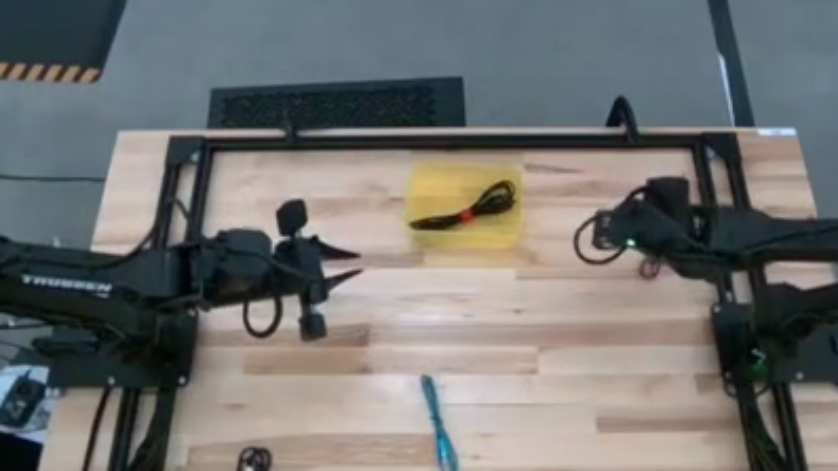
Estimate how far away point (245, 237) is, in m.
0.776
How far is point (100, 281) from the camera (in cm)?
75.6
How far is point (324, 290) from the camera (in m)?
0.887
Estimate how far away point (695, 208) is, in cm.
83.1
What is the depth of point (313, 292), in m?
0.876
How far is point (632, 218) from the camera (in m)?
0.832
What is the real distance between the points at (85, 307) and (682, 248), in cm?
75.0
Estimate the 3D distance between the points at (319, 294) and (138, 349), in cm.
26.1
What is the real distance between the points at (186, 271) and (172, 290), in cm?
3.2
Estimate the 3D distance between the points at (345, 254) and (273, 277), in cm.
11.1
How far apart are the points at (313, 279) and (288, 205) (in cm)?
11.9
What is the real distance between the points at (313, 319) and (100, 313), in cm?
27.7
